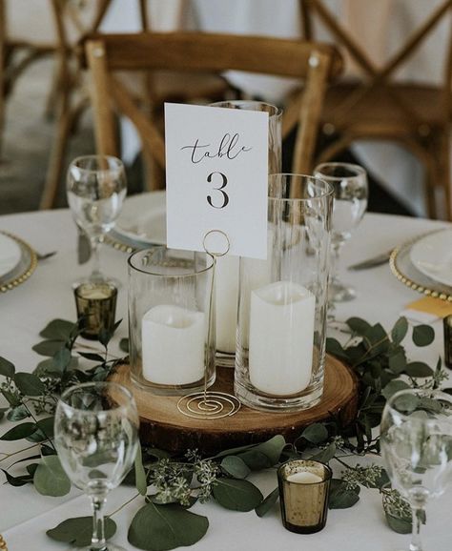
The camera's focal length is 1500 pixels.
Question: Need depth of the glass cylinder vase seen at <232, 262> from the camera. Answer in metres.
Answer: 1.82 meters

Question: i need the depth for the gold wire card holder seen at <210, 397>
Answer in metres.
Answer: 1.74 meters

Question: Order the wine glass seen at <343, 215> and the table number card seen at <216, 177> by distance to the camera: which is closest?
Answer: the table number card

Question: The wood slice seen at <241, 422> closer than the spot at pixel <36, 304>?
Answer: yes

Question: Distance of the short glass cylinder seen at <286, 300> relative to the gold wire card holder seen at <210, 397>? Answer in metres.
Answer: 0.15 meters

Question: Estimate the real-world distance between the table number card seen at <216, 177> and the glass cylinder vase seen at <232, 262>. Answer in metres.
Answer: 0.17 meters

